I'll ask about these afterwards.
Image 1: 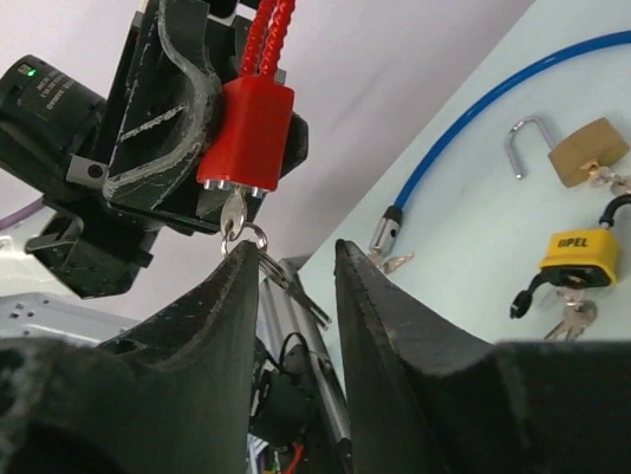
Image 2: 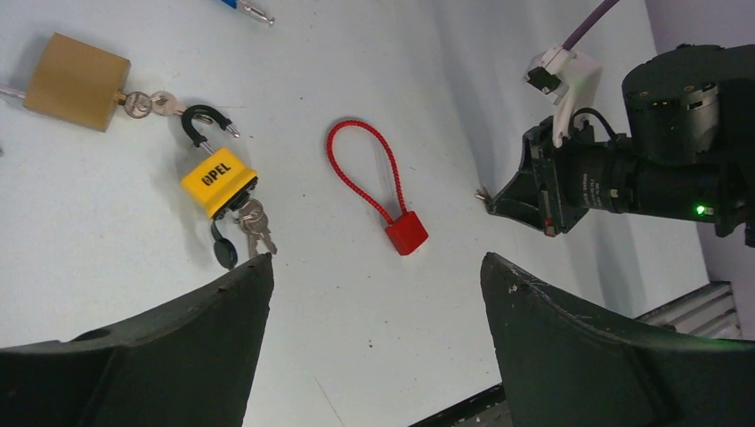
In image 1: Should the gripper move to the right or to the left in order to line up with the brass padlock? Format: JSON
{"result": "right"}
